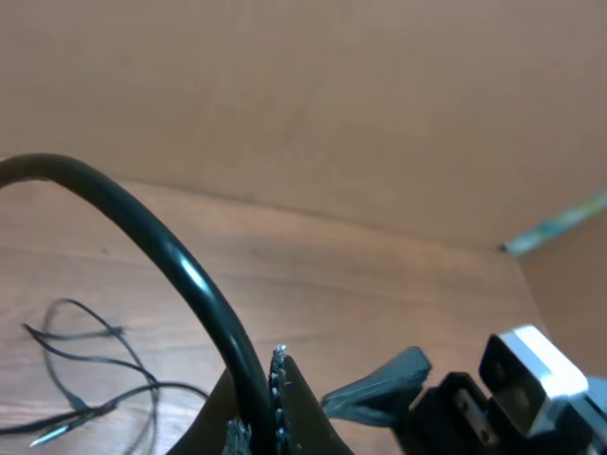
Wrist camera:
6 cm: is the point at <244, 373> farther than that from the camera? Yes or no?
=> Yes.
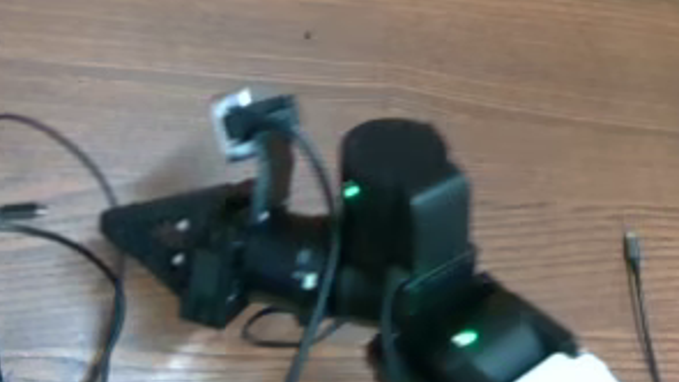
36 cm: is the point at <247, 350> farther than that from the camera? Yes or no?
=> Yes.
